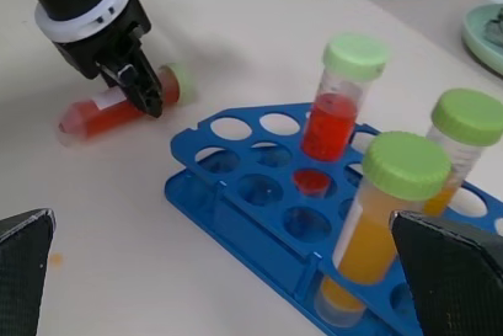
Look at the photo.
Operator: width check, the light green cap at column 405, row 164 vs 5.2 cm: is it wider
Write 1 for yes and 0 for no.
Robot: 0
Operator: Looking at this photo, what's the depth of the light green cap at column 405, row 164 in centimetres? A rough figure will do.
Robot: ~21 cm.
